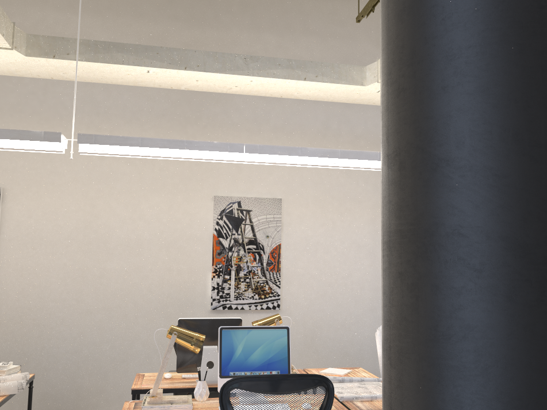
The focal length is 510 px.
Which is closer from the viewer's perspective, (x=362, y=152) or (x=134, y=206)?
(x=362, y=152)

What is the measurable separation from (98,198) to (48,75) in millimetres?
1454

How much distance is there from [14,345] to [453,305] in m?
4.93

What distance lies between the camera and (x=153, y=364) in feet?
16.8

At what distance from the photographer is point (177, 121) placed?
5.43m

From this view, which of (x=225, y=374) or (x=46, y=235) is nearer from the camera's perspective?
(x=225, y=374)

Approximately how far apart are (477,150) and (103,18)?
5.23 metres

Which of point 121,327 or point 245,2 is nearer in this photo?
point 121,327

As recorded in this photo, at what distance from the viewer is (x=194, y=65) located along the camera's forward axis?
3.97m

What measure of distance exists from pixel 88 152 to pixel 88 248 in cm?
174

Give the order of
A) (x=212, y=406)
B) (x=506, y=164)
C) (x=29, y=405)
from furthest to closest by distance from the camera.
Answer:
1. (x=29, y=405)
2. (x=212, y=406)
3. (x=506, y=164)

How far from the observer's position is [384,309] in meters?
1.23

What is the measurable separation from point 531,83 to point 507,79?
1.8 inches

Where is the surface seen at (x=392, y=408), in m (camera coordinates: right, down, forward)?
(0.27, 0.46, 1.15)

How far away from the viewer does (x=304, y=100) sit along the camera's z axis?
5.72 m

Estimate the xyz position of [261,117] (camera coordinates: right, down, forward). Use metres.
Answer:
(-0.13, -0.96, 5.61)

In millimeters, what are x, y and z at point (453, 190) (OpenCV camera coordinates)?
(373, -30, 1052)

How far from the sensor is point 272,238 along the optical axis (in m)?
5.43

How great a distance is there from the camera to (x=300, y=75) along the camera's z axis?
413 centimetres

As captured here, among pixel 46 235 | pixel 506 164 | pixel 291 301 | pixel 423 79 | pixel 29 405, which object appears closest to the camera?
pixel 506 164

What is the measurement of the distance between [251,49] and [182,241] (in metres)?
2.24

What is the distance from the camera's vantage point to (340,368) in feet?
14.5

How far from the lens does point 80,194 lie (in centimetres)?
516
